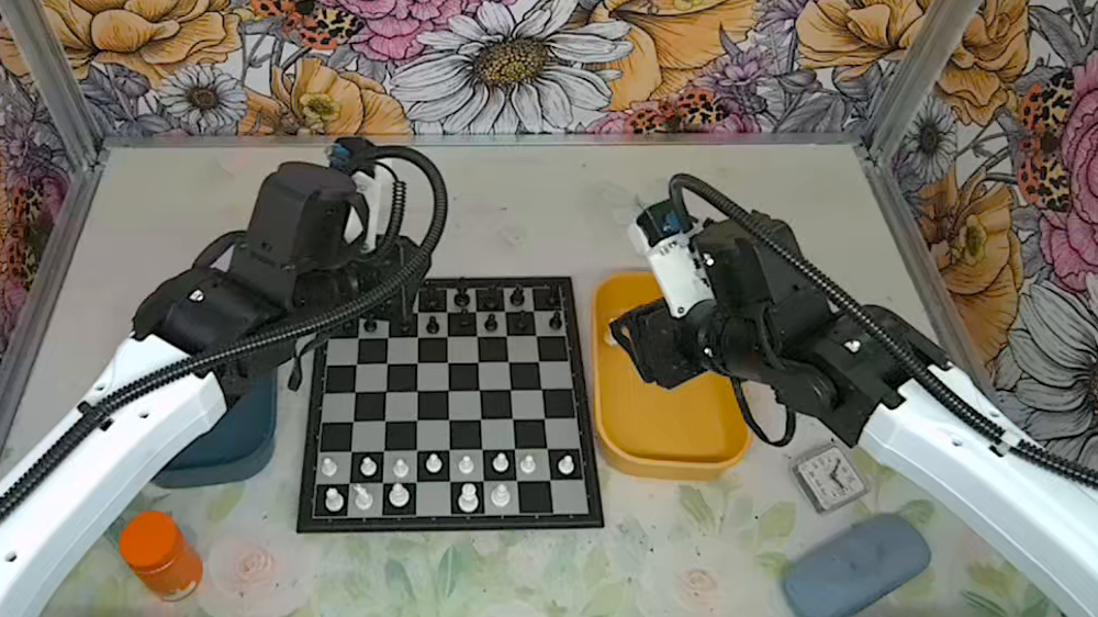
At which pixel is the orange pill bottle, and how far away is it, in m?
(164, 561), 0.762 m
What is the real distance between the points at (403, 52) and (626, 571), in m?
0.709
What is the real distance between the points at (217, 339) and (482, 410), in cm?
48.7
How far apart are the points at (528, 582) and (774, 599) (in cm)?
24.7
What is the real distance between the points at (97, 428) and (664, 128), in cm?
100.4
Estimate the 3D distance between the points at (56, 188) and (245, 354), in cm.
82.3
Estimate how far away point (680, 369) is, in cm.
69.4
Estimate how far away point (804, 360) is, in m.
0.547
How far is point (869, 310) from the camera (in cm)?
56.5
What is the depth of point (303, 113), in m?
1.243
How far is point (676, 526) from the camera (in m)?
0.868
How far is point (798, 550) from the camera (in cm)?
86.3
